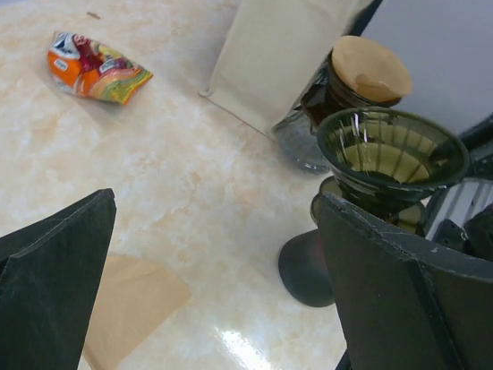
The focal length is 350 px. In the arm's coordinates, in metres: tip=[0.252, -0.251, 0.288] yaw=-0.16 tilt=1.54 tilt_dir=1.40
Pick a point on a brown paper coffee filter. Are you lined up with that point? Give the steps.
Brown paper coffee filter: at (126, 307)
Going straight down, the gripper lands at: (142, 331)
Gap right in the picture ≈ -0.019 m
Gap up in the picture ≈ 0.020 m
Picture right, in the arm's axes = (cos(yaw), sin(yaw)) = (cos(-0.16), sin(-0.16)) = (0.987, -0.159)
Picture up, in the arm's axes = (-sin(yaw), cos(yaw)) = (0.159, 0.987)
Move = gap right × picture right + gap up × picture up = -0.019 × (0.987, -0.159) + 0.020 × (0.159, 0.987) = (-0.016, 0.023) m
Target = tip + move = (0.252, -0.251) + (-0.016, 0.023) = (0.236, -0.228) m
Distance to move = √((-0.016)² + 0.023²) = 0.028 m
Lined up (within 0.02 m)? 0.028 ≥ 0.02, so no
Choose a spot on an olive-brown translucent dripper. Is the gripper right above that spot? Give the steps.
Olive-brown translucent dripper: at (390, 153)
Going straight down, the gripper lands at: (142, 331)
Gap right in the picture ≈ 0.169 m
Gap up in the picture ≈ 0.106 m
Picture right, in the arm's axes = (cos(yaw), sin(yaw)) = (cos(-0.16), sin(-0.16)) = (0.987, -0.159)
Picture up, in the arm's axes = (-sin(yaw), cos(yaw)) = (0.159, 0.987)
Move = gap right × picture right + gap up × picture up = 0.169 × (0.987, -0.159) + 0.106 × (0.159, 0.987) = (0.184, 0.078) m
Target = tip + move = (0.252, -0.251) + (0.184, 0.078) = (0.436, -0.173) m
Distance to move = √(0.184² + 0.078²) = 0.200 m
Lined up (within 0.02 m)? 0.200 ≥ 0.02, so no
